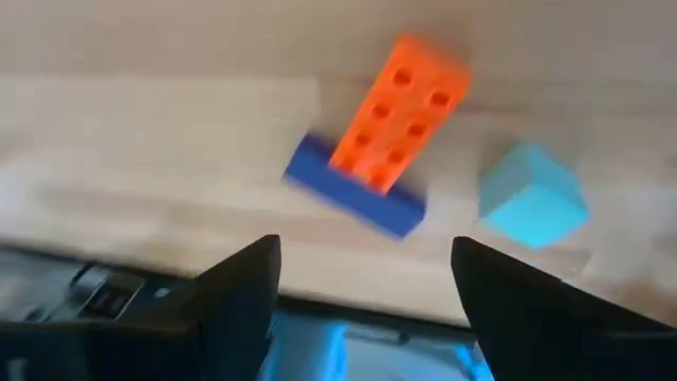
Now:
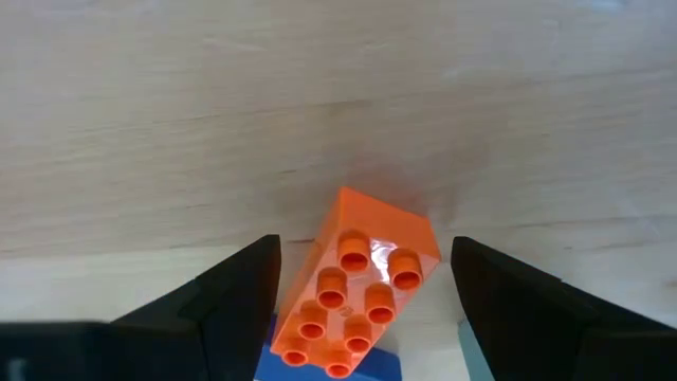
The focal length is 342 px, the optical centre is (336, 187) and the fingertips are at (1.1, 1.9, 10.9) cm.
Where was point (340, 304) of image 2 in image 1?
[387, 113]
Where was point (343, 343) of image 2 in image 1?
[385, 154]
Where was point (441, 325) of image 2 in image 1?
[465, 174]
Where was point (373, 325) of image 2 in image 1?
[410, 138]
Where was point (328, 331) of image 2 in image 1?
[374, 142]
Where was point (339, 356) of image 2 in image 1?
[380, 166]
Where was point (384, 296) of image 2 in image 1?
[421, 113]
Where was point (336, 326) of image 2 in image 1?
[382, 138]
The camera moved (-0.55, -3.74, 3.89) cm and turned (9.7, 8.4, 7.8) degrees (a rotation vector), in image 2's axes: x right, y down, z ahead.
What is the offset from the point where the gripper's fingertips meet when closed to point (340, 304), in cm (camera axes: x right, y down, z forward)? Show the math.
In image 1: (387, 113)
Lens distortion: small
Corrected for the turn = (387, 113) rotated by (-9.7, -8.4, -7.8) degrees = (330, 170)
Shift in y = 170 - 304 = -134 px
Pixels from centre = 170 - 187 = -17 px
Depth = (focal length * move down - pixels from centre * move ahead) / shift = (342 * (-3.74) - (-17) * 3.89) / (-134) = (-1279.08 - (-66.13)) / (-134) = -1212.95 / (-134) = 9.1 cm
Right of the camera = (x - centre x) * depth / focal length = (340 - 336) * 9.1 / 342 = 0.1 cm
Down from the camera = (y - centre y) * depth / focal length = (304 - 187) * 9.1 / 342 = 3.1 cm
From the fingertips = (right, down, depth) - fingertips = (0.1, 3.1, 9.1) - (1.1, 1.9, 10.9) = (-1.0, 1.2, -1.8) cm
Between the fingers? yes
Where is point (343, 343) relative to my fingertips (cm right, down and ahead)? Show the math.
In image 1: (385, 154)
Lens distortion: small
Corrected for the turn = (385, 154) rotated by (-9.7, -8.4, -7.8) degrees = (334, 209)
Shift in y = 209 - 343 = -134 px
Pixels from centre = 209 - 187 = 22 px
Depth = (focal length * move down - pixels from centre * move ahead) / shift = (342 * (-3.74) - 22 * 3.89) / (-134) = (-1279.08 - 85.58) / (-134) = -1364.66 / (-134) = 10.2 cm
Right of the camera = (x - centre x) * depth / focal length = (343 - 336) * 10.2 / 342 = 0.2 cm
Down from the camera = (y - centre y) * depth / focal length = (343 - 187) * 10.2 / 342 = 4.7 cm
From the fingertips = (right, down, depth) - fingertips = (0.2, 4.7, 10.2) - (1.1, 1.9, 10.9) = (-0.9, 2.8, -0.7) cm
Between the fingers? no
